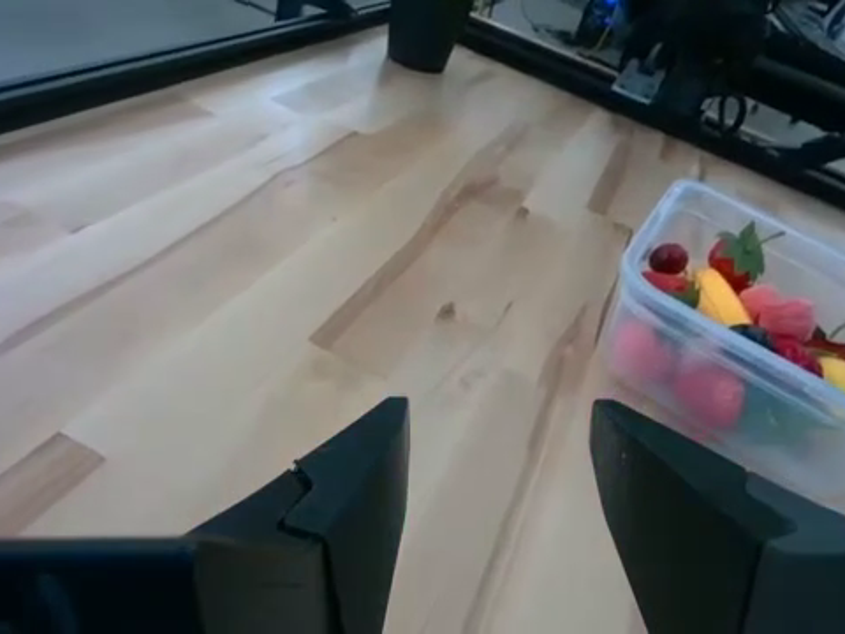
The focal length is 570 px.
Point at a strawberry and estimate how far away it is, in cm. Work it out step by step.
Location: (710, 377)
Opposite edges: (695, 422), (722, 368)
Span in the image = √((722 − 695)² + (422 − 368)²) = 60 px
Real span ≈ 2.8 cm
Depth = focal length × real span / span in the image = 570 × 2.8 / 60 = 26.6 cm
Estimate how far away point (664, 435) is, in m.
0.09
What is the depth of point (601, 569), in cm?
20.8
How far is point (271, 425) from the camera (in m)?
0.22
